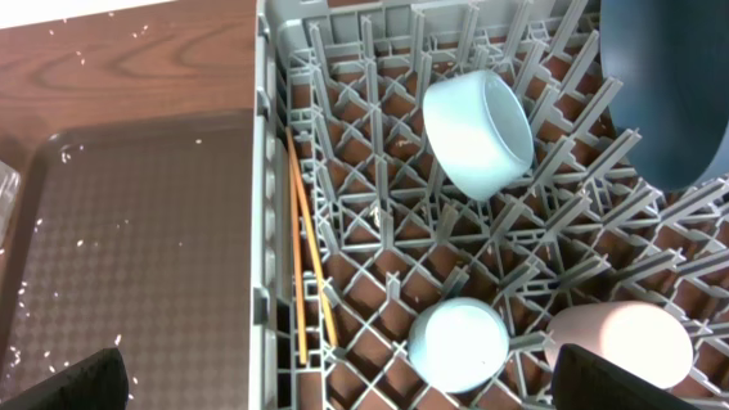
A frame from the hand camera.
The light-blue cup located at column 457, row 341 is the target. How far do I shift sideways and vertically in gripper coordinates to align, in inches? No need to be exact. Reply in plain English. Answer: In the gripper's own frame, pointing the fingers straight at the light-blue cup located at column 457, row 341 calls for a shift of 3 inches to the right and 5 inches down.
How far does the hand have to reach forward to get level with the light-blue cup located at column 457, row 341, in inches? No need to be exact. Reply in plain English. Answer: The light-blue cup located at column 457, row 341 is 6 inches ahead.
